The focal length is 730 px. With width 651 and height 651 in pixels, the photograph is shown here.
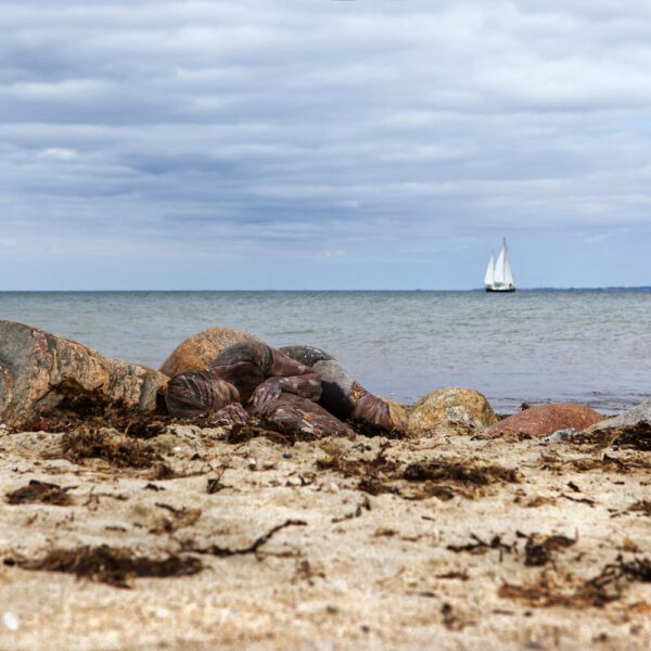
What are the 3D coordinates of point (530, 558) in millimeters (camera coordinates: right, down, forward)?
(925, 1053, 3301)

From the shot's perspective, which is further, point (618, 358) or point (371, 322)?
point (371, 322)

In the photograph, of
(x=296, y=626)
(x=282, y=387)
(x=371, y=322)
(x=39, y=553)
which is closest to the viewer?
(x=296, y=626)

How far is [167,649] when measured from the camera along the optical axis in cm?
232

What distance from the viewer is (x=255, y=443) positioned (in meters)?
5.97

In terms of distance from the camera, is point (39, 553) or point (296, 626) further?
point (39, 553)

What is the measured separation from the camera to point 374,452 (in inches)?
235

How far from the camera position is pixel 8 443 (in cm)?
569

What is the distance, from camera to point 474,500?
14.1ft

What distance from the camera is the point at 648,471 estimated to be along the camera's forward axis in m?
5.32

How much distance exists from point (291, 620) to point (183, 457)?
9.71 feet

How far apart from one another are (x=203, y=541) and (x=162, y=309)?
50604 mm

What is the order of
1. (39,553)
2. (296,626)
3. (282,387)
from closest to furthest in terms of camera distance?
1. (296,626)
2. (39,553)
3. (282,387)

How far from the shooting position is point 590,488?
476 cm

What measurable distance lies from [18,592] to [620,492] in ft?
11.9

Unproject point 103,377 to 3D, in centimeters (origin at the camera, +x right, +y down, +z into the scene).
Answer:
(-222, 52, 730)

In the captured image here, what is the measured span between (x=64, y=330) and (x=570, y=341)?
20.0 metres

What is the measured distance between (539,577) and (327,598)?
3.15 feet

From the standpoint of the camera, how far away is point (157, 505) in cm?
392

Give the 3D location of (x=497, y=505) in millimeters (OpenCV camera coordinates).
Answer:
(997, 1041, 4230)

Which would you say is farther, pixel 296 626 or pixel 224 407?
pixel 224 407

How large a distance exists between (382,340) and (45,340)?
17880mm

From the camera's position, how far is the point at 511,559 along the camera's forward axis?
333cm
